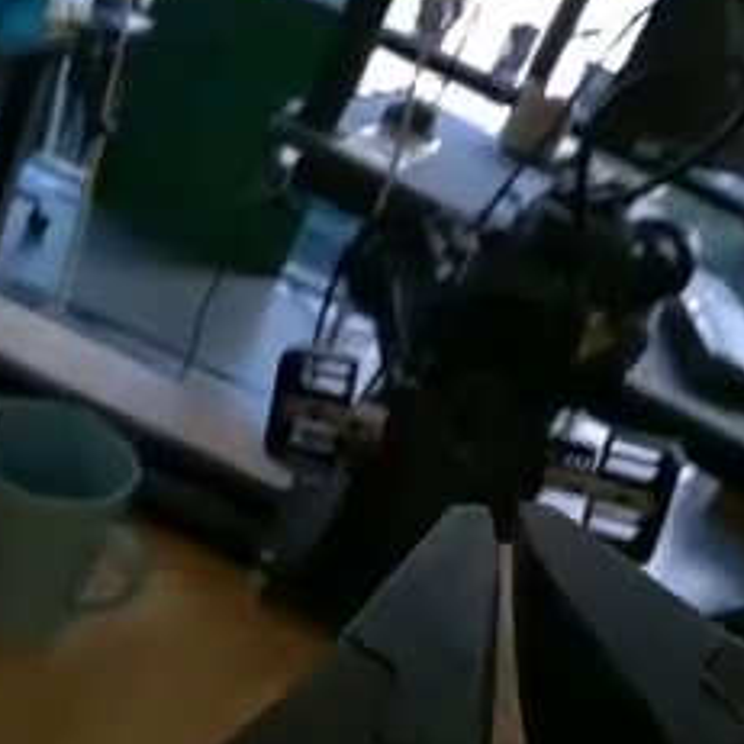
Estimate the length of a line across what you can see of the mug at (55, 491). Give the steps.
Actual size ≈ 12.5 cm
Edge pixels: (34, 645), (68, 402)
Size in pixels = √((68 - 34)² + (645 - 402)²) = 245 px
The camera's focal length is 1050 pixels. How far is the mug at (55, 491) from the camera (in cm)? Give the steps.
Depth = focal length · actual size / size in pixels = 1050 · 12.5 / 245 = 53.6 cm
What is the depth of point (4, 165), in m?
2.29
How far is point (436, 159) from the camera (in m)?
1.27
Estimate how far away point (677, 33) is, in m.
0.97
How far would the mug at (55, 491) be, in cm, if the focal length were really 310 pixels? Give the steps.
Depth = focal length · actual size / size in pixels = 310 · 12.5 / 245 = 15.8 cm
